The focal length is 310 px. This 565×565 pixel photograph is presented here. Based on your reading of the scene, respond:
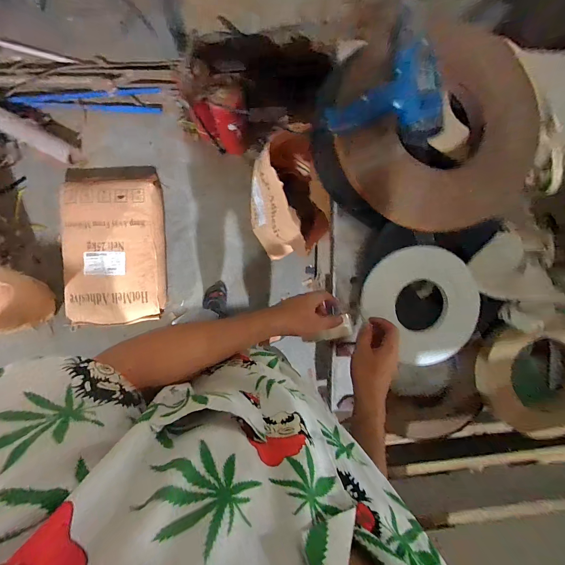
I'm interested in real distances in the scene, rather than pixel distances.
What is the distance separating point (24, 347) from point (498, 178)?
1840 millimetres

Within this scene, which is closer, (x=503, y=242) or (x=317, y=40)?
(x=503, y=242)

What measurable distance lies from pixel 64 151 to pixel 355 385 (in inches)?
64.83

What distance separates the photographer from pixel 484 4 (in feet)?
2.93

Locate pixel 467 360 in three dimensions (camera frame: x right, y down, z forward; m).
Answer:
(0.408, 0.171, 0.685)

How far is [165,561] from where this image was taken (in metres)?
0.15

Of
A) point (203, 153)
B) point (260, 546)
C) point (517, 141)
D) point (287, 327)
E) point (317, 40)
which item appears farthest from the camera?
point (203, 153)

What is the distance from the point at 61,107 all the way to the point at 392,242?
1.62 m

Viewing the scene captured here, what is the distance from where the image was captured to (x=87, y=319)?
53.96 inches

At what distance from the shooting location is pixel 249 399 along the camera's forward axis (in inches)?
13.83

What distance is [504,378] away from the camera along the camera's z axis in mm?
653

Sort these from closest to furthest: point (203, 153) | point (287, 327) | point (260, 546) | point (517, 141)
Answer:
point (260, 546) < point (287, 327) < point (517, 141) < point (203, 153)

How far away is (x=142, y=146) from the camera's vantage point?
4.799 feet

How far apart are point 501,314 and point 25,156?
192.3 cm

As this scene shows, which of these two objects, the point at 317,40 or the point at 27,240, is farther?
the point at 27,240

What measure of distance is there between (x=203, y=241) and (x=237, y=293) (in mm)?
294

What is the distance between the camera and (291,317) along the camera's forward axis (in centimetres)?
54.1

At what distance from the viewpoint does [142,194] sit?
137.2 cm

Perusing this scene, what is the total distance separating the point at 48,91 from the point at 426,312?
5.958ft

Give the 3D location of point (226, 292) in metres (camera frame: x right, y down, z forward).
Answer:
(-0.270, 0.048, 1.489)

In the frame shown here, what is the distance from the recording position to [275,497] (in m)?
0.21

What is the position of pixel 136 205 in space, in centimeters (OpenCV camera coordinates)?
(-64.3, -34.1, 136.9)

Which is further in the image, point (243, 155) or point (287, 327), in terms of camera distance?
point (243, 155)
